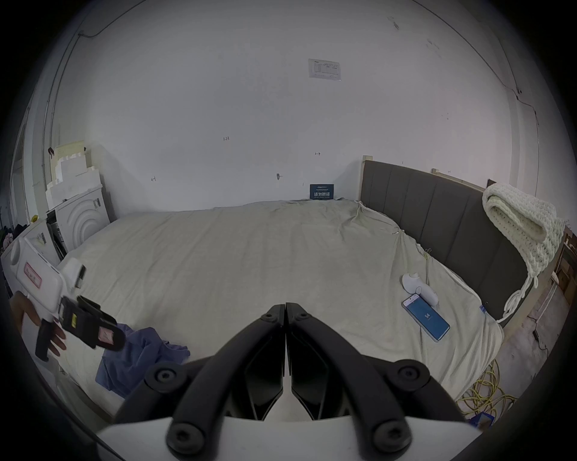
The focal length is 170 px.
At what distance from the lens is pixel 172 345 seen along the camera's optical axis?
0.261 meters

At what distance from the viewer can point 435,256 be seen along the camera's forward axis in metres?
0.464

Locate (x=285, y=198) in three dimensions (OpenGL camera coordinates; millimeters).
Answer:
(-25, 231, -1202)

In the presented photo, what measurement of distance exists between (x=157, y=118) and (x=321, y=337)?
151.6 centimetres

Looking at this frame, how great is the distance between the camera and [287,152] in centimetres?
106.6

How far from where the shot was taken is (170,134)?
904 mm

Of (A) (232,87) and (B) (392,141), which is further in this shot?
(B) (392,141)

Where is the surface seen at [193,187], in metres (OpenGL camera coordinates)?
(-0.693, 0.319, -1.094)

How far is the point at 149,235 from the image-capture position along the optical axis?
71.6 centimetres

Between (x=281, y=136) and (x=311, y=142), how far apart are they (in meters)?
0.205

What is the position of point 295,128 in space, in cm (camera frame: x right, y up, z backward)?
(4.6, 67.7, -99.7)

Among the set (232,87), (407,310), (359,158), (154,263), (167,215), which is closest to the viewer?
(407,310)

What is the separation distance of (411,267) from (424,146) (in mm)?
1317

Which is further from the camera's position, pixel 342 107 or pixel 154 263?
pixel 342 107

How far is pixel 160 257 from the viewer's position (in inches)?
21.59

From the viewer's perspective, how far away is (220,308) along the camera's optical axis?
0.379 m

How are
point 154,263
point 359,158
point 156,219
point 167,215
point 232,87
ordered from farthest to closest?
point 359,158, point 167,215, point 156,219, point 232,87, point 154,263

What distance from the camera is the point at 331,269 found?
507 mm

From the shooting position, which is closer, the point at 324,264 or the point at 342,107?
the point at 324,264

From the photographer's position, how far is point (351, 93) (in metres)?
0.891

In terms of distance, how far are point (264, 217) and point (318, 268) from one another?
47.4cm

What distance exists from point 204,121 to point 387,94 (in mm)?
1356

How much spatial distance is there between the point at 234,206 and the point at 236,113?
2.102 ft
